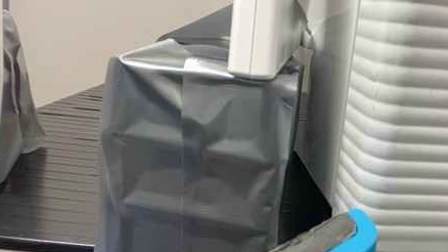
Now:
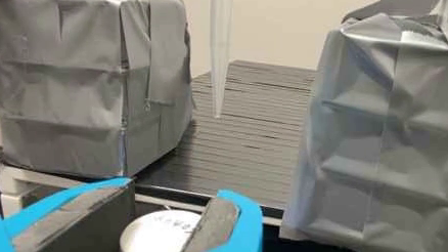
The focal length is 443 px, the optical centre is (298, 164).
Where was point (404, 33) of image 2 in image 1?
[188, 60]
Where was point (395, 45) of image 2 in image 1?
[178, 73]
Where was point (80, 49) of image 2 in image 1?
out of view
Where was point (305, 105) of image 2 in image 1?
hidden
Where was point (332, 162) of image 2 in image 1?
[135, 197]
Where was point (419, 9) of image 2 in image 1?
hidden
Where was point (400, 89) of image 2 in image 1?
[189, 119]
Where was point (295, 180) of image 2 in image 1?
[100, 219]
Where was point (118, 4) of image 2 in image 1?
out of view
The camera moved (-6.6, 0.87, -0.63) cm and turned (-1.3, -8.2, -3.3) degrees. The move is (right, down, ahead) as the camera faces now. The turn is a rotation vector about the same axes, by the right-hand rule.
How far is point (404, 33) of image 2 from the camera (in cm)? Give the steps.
In image 1: (188, 60)
Lens distortion: small
Corrected for the turn = (188, 60) rotated by (1.3, 8.2, 3.3) degrees = (259, 48)
Shift in x = 259 - 404 = -145 px
Pixels from centre = 259 - 298 = -39 px
Depth = (focal length * move right - pixels from centre * move ahead) / shift = (443 * (-6.6) - (-39) * (-0.63)) / (-145) = (-2923.8 - 24.57) / (-145) = -2948.37 / (-145) = 20.3 cm
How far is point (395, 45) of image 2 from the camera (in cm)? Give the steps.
In image 1: (178, 73)
Lens distortion: small
Corrected for the turn = (178, 73) rotated by (1.3, 8.2, 3.3) degrees = (249, 60)
Shift in x = 249 - 395 = -146 px
Pixels from centre = 249 - 298 = -49 px
Depth = (focal length * move right - pixels from centre * move ahead) / shift = (443 * (-6.6) - (-49) * (-0.63)) / (-146) = (-2923.8 - 30.87) / (-146) = -2954.67 / (-146) = 20.2 cm
